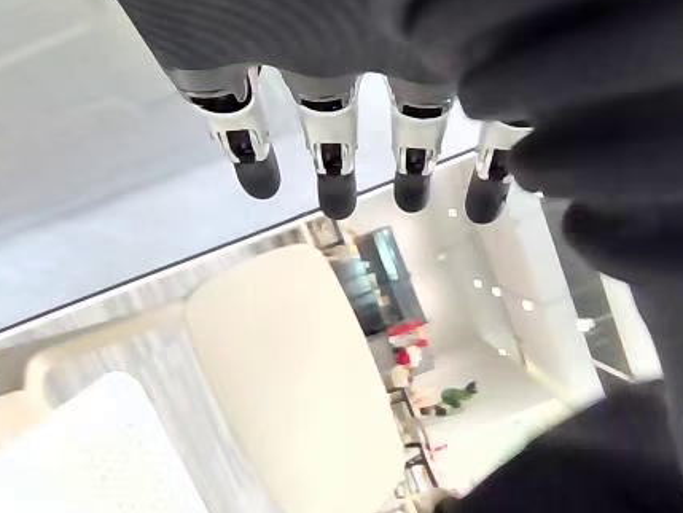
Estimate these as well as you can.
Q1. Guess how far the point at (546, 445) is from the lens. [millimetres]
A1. 138

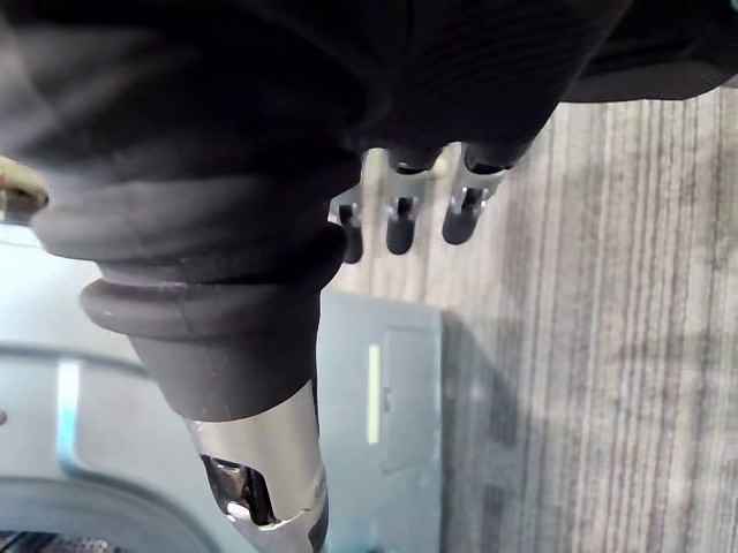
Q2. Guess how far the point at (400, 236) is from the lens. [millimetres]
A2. 181

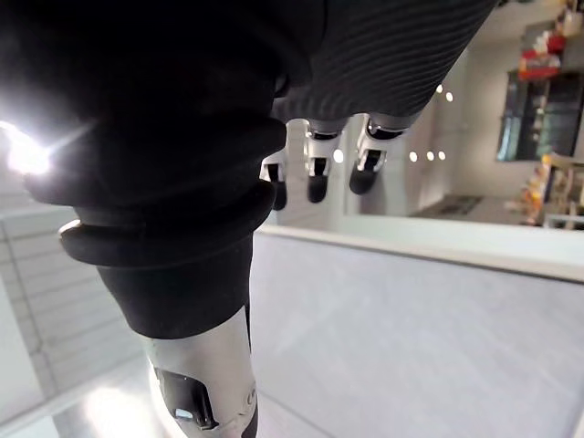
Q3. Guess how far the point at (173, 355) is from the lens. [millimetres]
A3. 74

